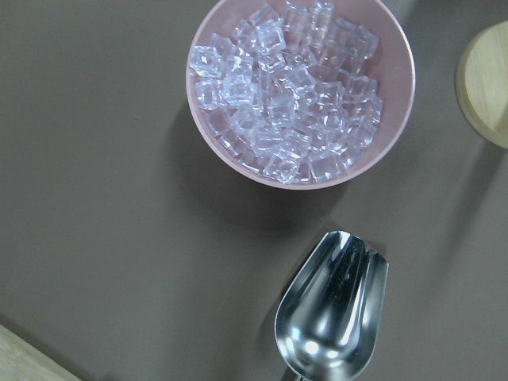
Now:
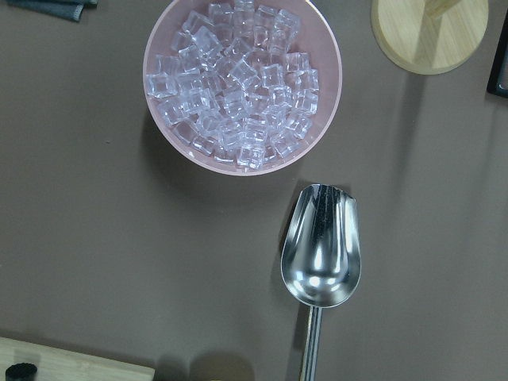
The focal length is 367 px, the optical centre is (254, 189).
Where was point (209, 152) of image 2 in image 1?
[237, 153]
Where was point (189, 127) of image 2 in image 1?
[222, 117]
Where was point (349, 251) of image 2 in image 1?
[364, 324]
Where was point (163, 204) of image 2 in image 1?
[170, 201]
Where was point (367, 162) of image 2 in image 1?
[414, 226]
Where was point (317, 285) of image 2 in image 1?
[313, 353]
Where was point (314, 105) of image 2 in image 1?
[369, 140]
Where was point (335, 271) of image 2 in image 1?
[340, 343]
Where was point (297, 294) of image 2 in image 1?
[286, 356]
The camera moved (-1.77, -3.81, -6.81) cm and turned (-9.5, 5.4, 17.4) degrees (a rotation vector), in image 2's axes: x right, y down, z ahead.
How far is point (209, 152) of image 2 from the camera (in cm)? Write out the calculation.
Same point in image 1: (237, 153)
Lens distortion: small
Corrected for the turn = (237, 153) rotated by (9.5, -5.4, -17.4) degrees = (182, 103)
Shift in y = 103 − 152 = -49 px
Pixels from centre = 103 − 189 = -86 px
Depth = (focal length × move down − pixels from centre × move ahead) / shift = (367 × (-3.81) − (-86) × (-6.81)) / (-49) = (-1398.27 − 585.66) / (-49) = -1983.93 / (-49) = 40.5 cm
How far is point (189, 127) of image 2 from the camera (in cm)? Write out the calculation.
Same point in image 1: (222, 117)
Lens distortion: small
Corrected for the turn = (222, 117) rotated by (9.5, -5.4, -17.4) degrees = (154, 70)
Shift in y = 70 − 127 = -57 px
Pixels from centre = 70 − 189 = -119 px
Depth = (focal length × move down − pixels from centre × move ahead) / shift = (367 × (-3.81) − (-119) × (-6.81)) / (-57) = (-1398.27 − 810.39) / (-57) = -2208.66 / (-57) = 38.7 cm
